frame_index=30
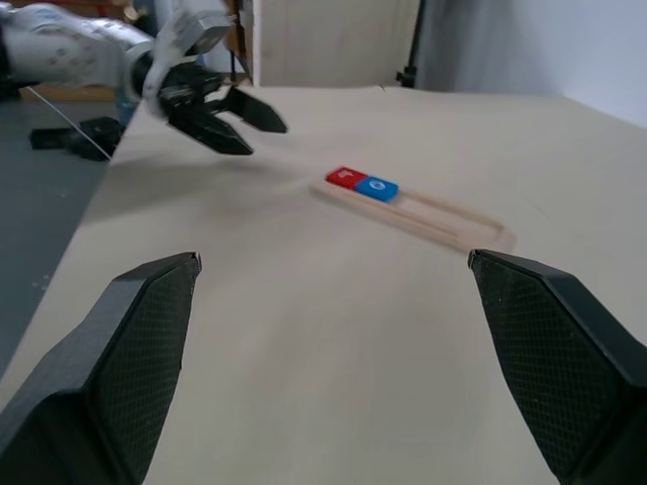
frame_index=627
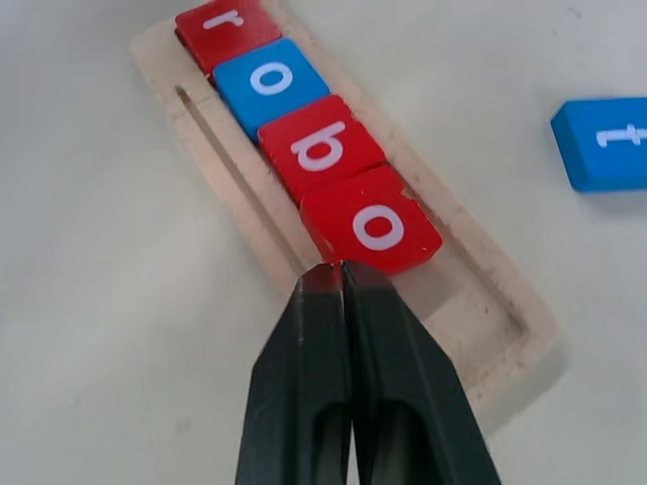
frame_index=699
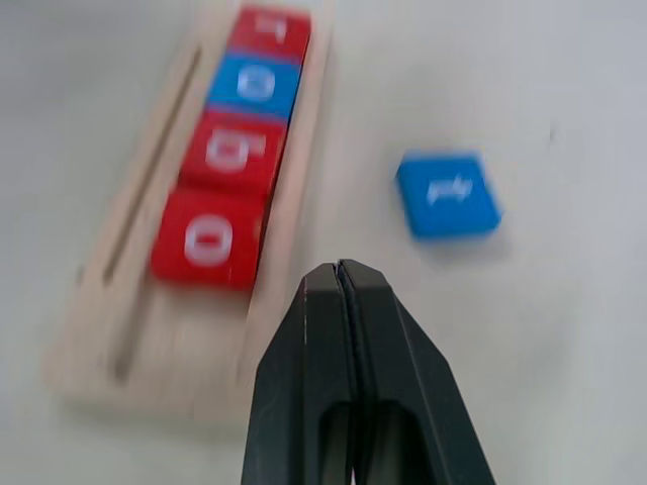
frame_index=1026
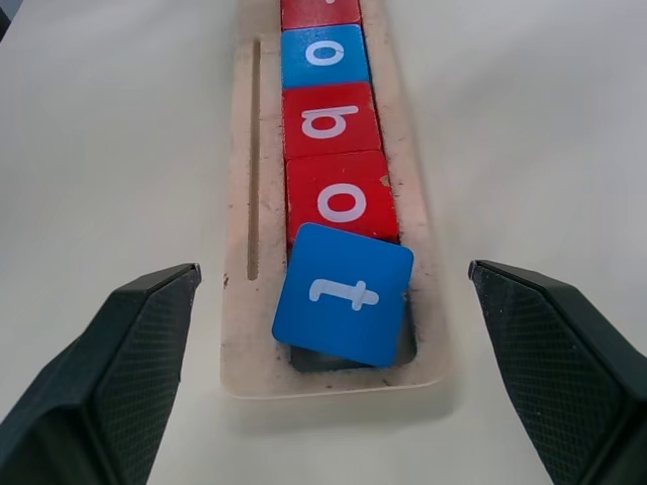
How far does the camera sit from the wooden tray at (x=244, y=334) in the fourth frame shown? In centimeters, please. around 11.2 centimetres
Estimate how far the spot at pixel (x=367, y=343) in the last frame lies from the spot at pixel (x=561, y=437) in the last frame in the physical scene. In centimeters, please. around 4.2 centimetres
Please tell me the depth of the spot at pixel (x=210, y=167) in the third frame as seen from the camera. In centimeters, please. around 14.5 centimetres
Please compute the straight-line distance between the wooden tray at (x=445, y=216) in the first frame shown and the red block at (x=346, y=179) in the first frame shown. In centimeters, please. around 10.0 centimetres
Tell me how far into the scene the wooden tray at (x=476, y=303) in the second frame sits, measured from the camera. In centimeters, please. around 11.5 centimetres
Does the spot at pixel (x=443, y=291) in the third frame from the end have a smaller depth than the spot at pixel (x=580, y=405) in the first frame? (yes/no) no
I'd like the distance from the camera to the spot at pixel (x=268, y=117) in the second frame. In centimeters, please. around 13.3 centimetres
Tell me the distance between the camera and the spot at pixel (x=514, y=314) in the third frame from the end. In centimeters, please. around 11.2 centimetres
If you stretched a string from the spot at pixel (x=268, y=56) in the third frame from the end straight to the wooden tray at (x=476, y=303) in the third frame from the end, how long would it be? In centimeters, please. around 11.0 centimetres
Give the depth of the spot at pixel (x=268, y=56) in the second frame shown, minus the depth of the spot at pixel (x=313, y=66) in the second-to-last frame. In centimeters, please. -4.7 centimetres
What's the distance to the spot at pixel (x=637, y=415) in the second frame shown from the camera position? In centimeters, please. around 11.5 centimetres
